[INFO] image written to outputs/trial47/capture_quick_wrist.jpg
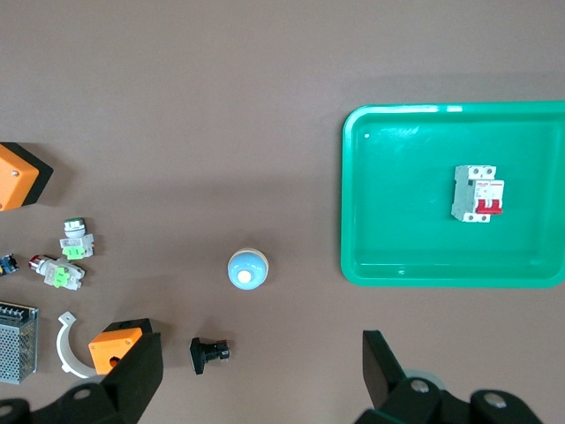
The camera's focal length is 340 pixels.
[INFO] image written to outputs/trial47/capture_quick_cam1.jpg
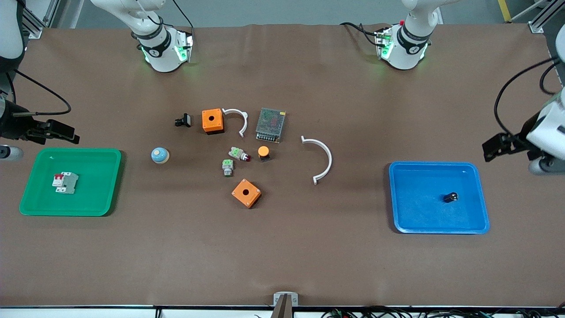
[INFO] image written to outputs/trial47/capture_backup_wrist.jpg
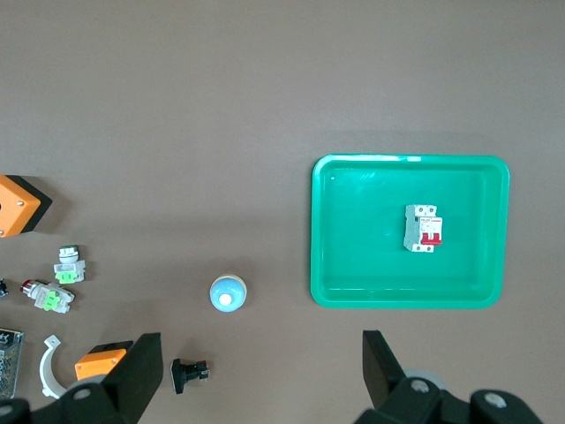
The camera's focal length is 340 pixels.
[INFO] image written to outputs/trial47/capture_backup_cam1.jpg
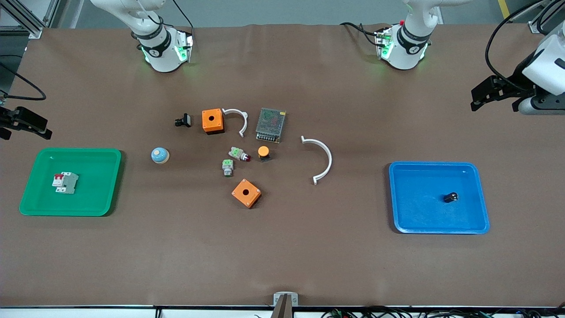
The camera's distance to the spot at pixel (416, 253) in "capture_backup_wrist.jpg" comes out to 61 cm.
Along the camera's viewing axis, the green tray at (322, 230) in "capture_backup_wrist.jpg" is 59 cm out.
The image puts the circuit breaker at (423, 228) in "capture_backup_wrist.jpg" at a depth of 54 cm.
